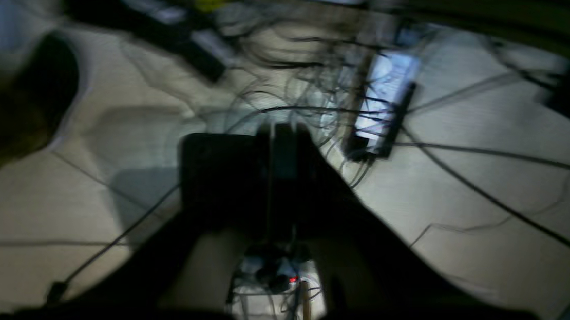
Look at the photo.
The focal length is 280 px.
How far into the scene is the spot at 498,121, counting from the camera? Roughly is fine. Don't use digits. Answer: twenty-seven centimetres
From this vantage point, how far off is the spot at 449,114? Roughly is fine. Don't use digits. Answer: twenty-seven centimetres
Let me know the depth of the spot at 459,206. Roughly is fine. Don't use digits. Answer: thirty-one centimetres
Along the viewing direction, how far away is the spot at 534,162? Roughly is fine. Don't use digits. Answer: twenty-eight centimetres
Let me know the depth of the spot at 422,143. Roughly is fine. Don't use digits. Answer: twenty-eight centimetres
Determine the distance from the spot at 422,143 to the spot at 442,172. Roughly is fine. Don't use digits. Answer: four centimetres
